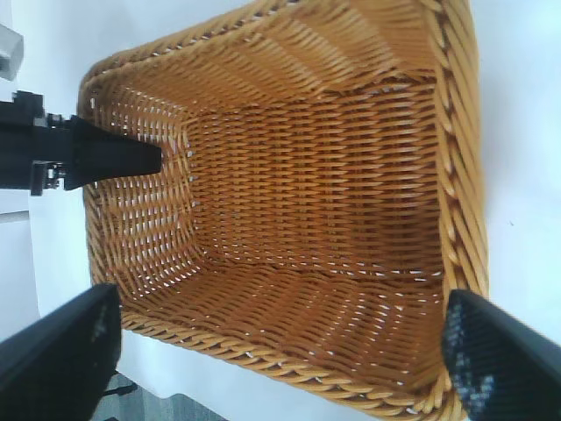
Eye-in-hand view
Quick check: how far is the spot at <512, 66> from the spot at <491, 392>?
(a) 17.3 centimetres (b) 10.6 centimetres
a

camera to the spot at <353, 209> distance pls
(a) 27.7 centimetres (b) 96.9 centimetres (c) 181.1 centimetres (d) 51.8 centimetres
a

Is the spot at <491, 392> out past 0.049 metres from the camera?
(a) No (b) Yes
b

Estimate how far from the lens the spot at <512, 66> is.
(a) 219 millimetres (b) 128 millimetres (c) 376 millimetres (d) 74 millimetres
a

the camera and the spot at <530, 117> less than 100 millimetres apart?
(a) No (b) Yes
a

